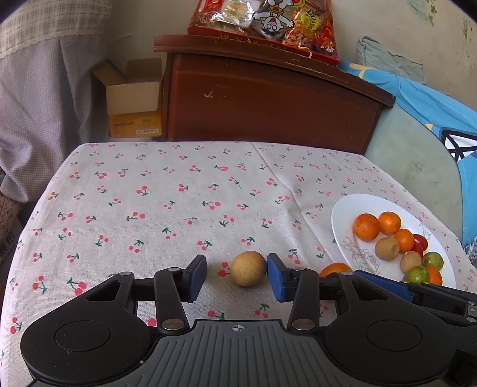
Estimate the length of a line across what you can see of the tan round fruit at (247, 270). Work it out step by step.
True size ≈ 2.6 cm
Opposite edges: (246, 251), (249, 287)
Apparent size = √((249 − 246)² + (287 − 251)²) = 36 px
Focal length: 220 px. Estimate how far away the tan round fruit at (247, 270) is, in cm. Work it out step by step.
Distance from the camera = focal length × true size / apparent size = 220 × 2.6 / 36 = 15.9 cm
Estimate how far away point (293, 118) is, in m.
0.375
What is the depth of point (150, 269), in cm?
15.5
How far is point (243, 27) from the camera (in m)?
0.398
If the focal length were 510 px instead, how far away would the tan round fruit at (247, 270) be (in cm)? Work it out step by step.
Distance from the camera = focal length × true size / apparent size = 510 × 2.6 / 36 = 36.8 cm
